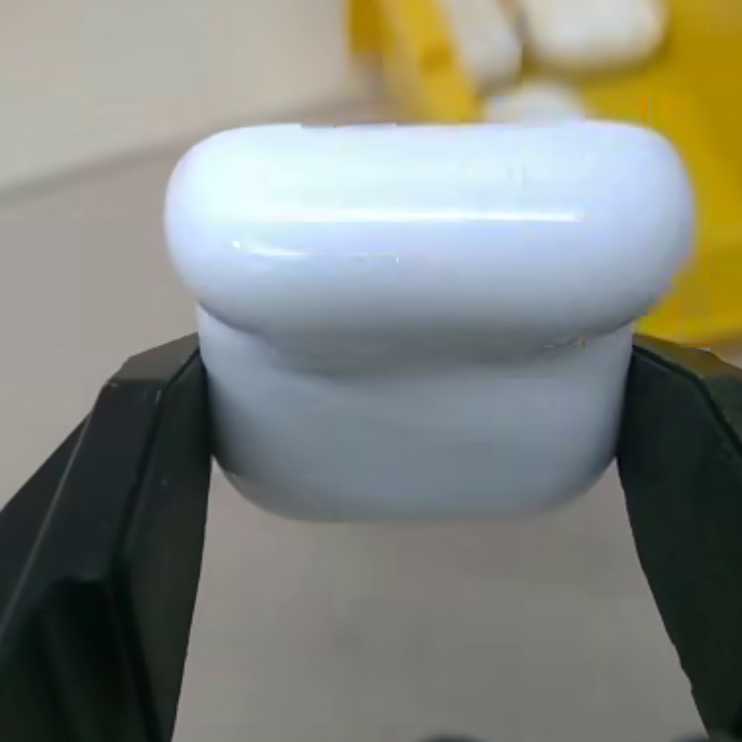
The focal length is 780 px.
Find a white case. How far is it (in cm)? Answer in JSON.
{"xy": [428, 317], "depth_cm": 7.2}
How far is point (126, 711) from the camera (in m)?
0.066
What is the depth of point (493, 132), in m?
0.077
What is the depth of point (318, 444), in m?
0.085
